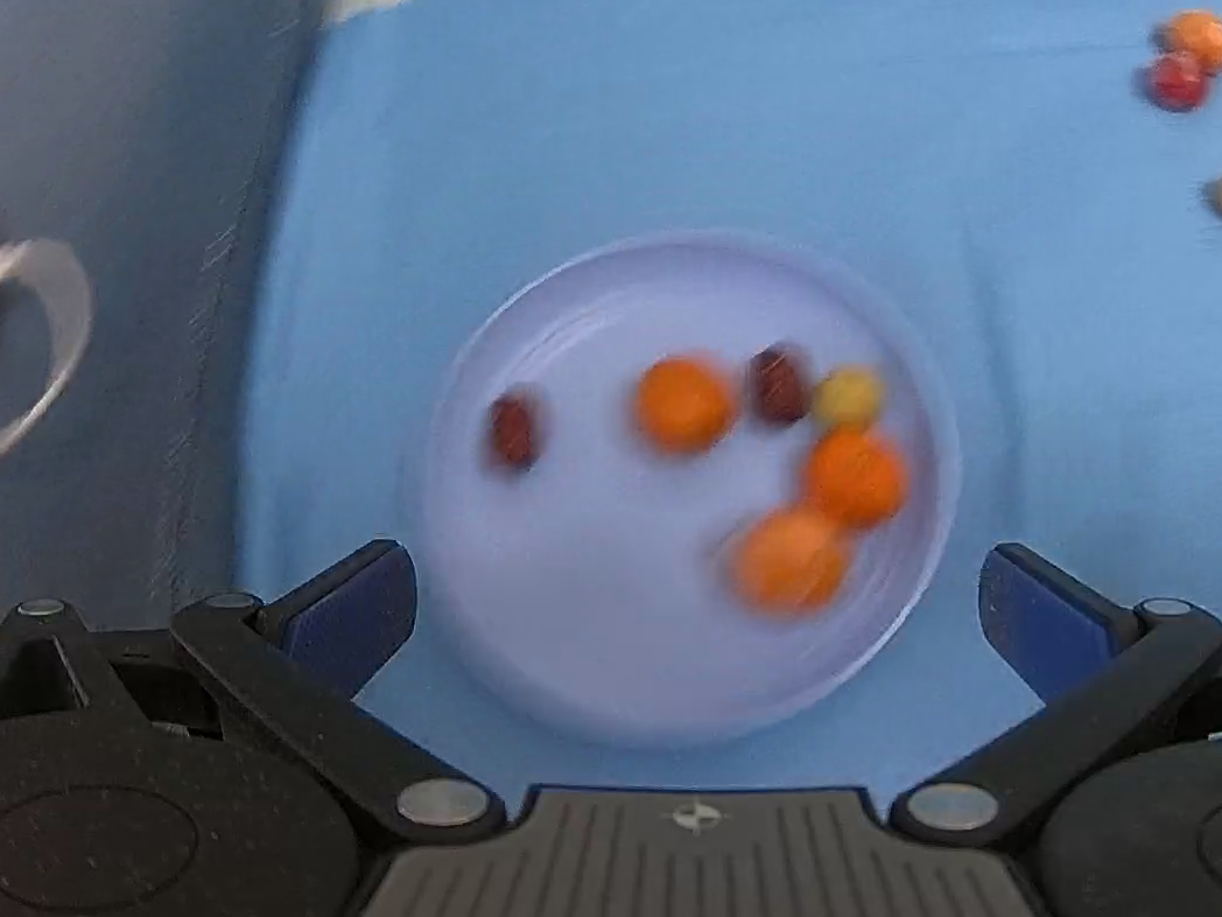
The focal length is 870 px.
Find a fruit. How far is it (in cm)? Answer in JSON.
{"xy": [855, 478], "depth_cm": 29.9}
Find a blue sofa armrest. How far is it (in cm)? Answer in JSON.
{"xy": [110, 105], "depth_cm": 30.8}
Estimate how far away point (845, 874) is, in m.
0.053
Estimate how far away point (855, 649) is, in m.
0.276
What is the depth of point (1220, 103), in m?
0.402
